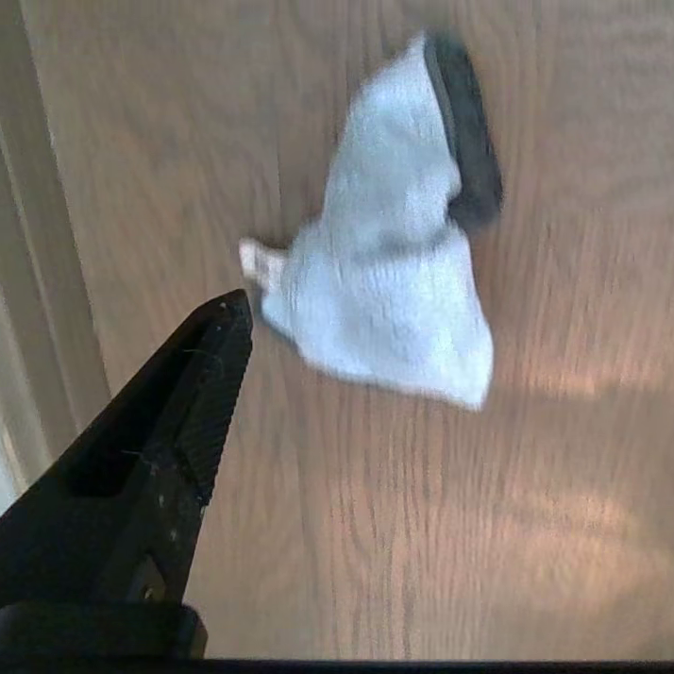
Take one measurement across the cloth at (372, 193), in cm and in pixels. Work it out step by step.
Physical span: about 14.7 cm
Endpoints: (361, 381), (380, 69)
Apparent span = sqrt((380 - 361)^2 + (381 - 69)^2) = 313 px
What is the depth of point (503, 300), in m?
0.317
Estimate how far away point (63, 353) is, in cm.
32.9
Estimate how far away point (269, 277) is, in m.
0.305
